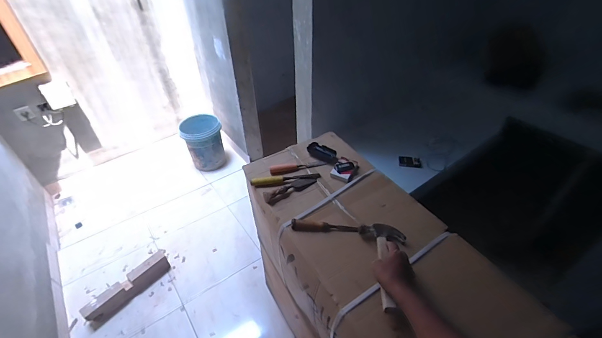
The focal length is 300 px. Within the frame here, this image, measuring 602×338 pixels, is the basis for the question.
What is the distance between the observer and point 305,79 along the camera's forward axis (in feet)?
4.26

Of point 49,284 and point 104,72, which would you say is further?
point 104,72

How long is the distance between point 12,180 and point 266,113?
1.55 metres

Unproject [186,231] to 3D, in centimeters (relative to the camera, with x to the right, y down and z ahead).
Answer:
(-70.6, 38.5, 183.9)

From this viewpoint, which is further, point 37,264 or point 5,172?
point 5,172

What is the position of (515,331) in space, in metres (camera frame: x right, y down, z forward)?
(0.529, 0.400, 0.731)

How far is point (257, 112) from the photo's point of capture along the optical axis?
86.26 inches

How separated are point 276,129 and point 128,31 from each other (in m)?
1.20

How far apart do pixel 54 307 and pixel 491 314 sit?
6.032 ft

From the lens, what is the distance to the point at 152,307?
1536mm

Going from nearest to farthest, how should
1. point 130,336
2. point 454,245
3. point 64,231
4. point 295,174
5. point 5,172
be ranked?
point 454,245, point 295,174, point 130,336, point 5,172, point 64,231

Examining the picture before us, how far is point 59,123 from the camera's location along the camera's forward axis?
6.447ft

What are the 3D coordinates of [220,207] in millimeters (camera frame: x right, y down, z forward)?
(-552, 265, 2034)

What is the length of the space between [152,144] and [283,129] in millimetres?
1110

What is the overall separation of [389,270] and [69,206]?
7.797 feet

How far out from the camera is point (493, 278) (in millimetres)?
755

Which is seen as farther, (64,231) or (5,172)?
(64,231)

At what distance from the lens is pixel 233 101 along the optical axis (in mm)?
2100

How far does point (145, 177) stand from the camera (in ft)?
8.16

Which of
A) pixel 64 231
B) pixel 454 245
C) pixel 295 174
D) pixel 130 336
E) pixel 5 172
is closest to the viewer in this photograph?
pixel 454 245

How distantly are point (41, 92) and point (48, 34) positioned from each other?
0.34 meters

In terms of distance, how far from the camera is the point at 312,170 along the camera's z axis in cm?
105.2

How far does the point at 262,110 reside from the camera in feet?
7.14
